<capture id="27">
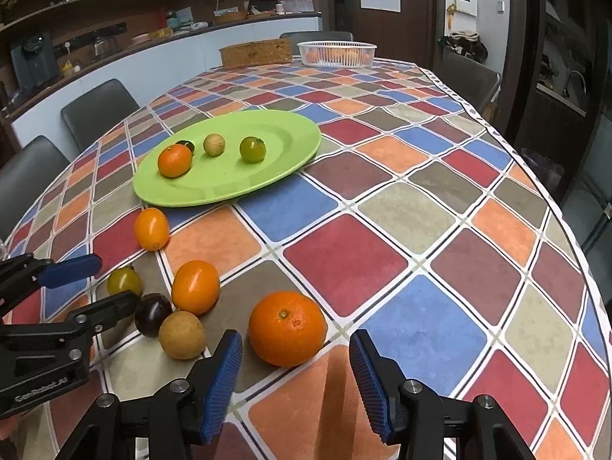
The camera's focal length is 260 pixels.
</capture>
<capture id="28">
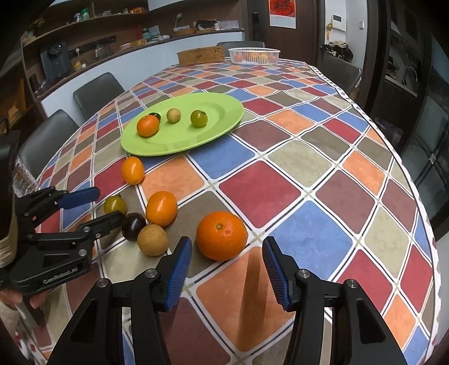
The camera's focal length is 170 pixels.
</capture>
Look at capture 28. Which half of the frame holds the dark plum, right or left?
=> left
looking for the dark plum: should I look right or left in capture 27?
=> left
